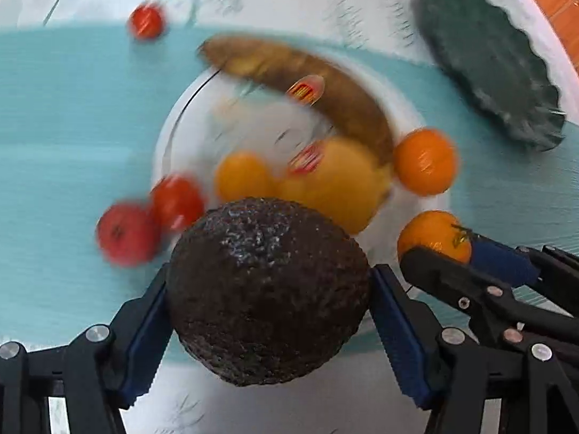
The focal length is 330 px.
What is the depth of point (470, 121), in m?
0.260
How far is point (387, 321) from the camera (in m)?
0.091
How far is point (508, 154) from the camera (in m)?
0.261
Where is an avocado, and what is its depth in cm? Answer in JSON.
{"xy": [268, 287], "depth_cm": 7.8}
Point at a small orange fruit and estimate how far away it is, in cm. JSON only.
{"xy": [242, 174], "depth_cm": 16.6}
